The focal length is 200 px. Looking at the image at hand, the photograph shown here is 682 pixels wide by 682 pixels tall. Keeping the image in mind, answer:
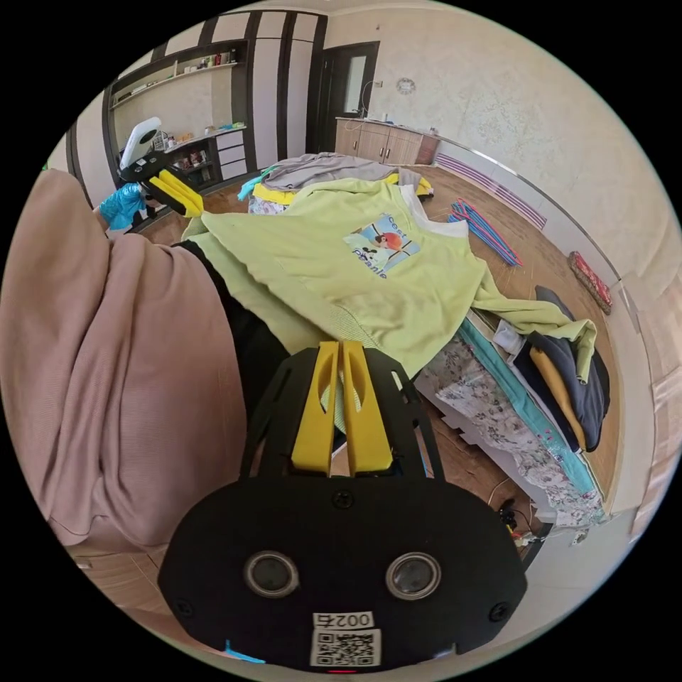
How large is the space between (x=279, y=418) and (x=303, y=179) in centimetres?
89.6

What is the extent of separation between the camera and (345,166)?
750 millimetres

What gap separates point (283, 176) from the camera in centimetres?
67.6

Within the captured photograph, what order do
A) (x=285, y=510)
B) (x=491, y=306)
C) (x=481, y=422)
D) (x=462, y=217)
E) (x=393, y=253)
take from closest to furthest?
1. (x=285, y=510)
2. (x=491, y=306)
3. (x=393, y=253)
4. (x=481, y=422)
5. (x=462, y=217)

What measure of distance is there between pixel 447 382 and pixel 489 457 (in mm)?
700

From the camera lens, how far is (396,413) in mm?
74

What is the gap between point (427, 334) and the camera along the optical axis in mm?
311

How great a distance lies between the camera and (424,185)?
2.311 ft

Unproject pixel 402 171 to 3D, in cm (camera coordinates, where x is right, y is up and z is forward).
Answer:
(26.2, 75.3, 65.2)

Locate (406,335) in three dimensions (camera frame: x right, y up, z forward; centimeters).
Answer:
(9.7, 1.2, 29.2)

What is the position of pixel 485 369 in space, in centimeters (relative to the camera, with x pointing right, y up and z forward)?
(37.5, -6.6, 44.0)

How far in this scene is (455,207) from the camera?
82.4 centimetres

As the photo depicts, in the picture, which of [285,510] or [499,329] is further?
[499,329]

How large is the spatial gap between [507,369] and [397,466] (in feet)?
1.685

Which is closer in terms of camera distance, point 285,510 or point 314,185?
point 285,510

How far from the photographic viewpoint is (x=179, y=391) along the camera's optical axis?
119mm

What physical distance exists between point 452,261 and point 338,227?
335 mm

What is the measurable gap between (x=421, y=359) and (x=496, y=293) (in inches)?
14.44

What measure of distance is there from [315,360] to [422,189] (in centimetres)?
101.5

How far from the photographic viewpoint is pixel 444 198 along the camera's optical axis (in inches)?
35.02

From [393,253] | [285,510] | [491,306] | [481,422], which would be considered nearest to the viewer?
[285,510]

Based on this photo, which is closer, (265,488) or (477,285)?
(265,488)

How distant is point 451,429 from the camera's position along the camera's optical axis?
0.857 meters
